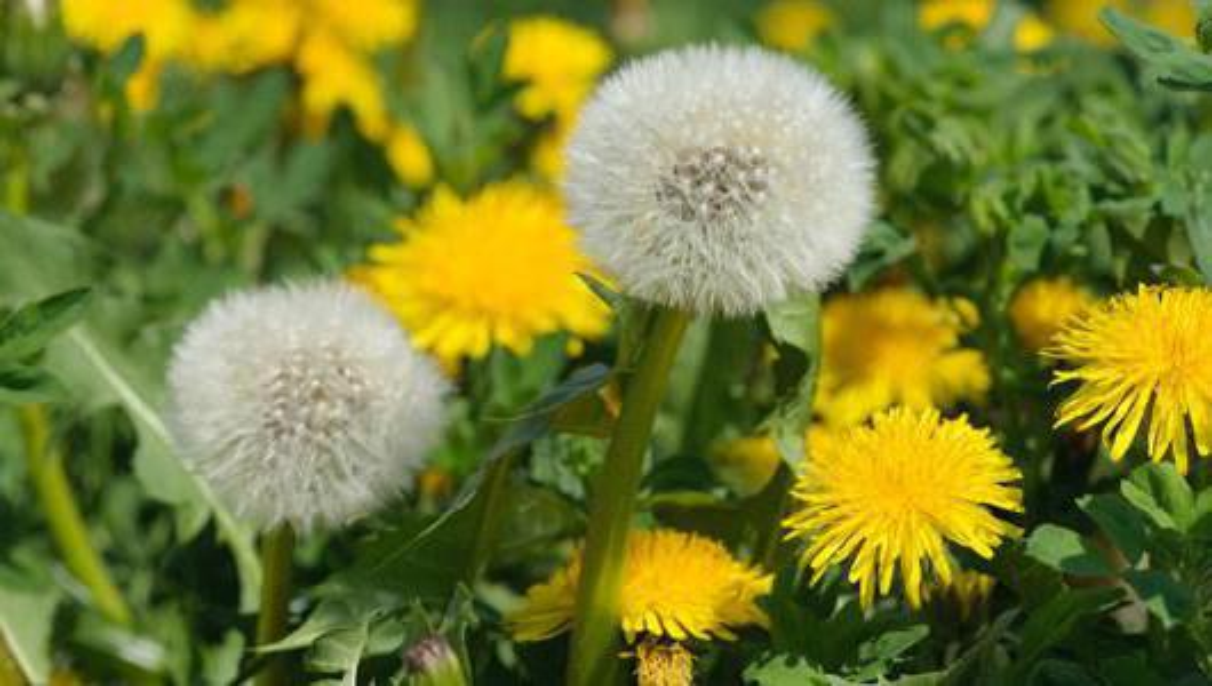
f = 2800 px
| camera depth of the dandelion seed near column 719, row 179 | 15.6 inches |
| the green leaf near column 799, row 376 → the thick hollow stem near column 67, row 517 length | 6.0 inches |
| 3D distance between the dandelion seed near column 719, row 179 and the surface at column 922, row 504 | 2.1 inches |
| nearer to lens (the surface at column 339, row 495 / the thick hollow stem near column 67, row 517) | the surface at column 339, row 495 |
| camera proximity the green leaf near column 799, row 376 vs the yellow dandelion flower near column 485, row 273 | the green leaf |
